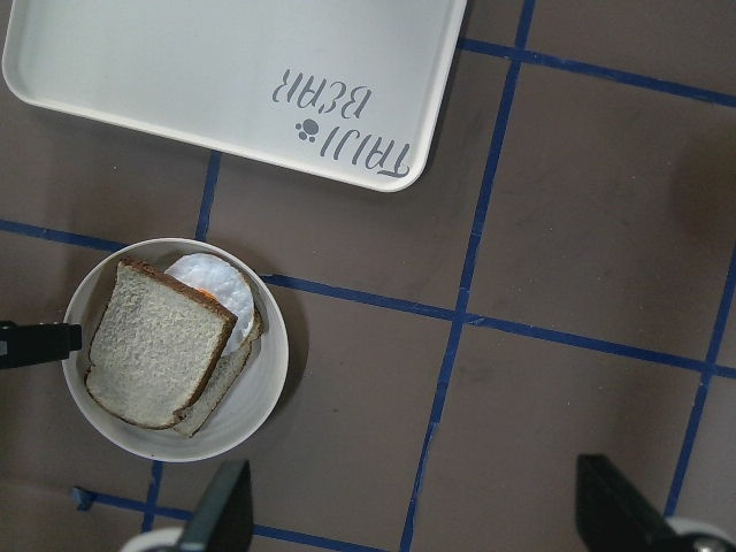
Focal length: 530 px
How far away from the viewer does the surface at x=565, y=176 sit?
Somewhere near 18.7 inches.
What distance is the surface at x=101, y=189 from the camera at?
The depth is 18.7 inches.
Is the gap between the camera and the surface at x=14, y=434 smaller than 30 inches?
yes
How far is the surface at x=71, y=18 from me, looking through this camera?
I'd estimate 18.2 inches.
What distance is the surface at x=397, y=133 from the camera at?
Depth: 18.4 inches.
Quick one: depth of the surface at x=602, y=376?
Around 19.3 inches.
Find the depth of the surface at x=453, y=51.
I'd estimate 17.9 inches.
